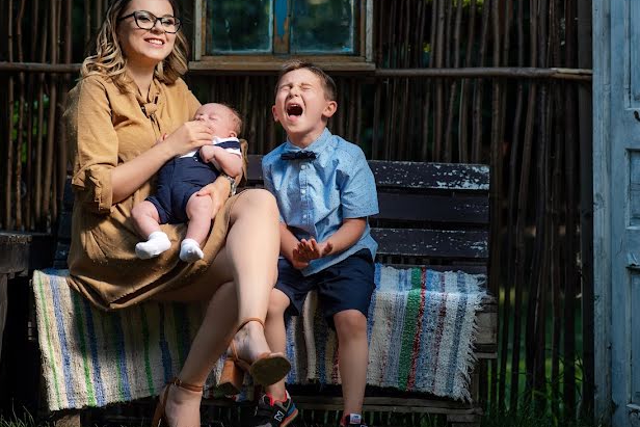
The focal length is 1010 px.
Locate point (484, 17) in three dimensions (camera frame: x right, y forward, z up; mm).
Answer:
(741, 4568, 885)

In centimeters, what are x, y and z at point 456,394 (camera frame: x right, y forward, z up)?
(50, 378, -67)

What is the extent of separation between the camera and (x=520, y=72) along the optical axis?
4506 mm

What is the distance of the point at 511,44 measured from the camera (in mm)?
4748

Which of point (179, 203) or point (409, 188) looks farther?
point (409, 188)

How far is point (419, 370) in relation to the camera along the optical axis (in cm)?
380

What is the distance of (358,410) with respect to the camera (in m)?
3.62

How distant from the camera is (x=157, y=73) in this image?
400cm

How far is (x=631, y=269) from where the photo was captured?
13.3 feet

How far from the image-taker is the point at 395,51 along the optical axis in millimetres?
4678

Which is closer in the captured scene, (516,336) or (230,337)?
(230,337)

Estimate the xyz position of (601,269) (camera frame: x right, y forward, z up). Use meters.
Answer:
(1.15, 4.22, -0.23)

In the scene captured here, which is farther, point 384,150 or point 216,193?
point 384,150

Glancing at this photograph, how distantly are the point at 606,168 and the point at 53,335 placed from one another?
2.31m

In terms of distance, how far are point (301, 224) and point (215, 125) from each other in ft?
1.65

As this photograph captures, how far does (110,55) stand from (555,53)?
1981mm

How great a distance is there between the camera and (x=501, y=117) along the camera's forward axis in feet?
15.0

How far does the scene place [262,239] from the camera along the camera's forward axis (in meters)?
3.41

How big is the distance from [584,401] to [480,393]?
447 mm

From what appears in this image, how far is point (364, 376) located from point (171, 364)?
0.73 metres

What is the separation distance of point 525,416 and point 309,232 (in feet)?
4.21
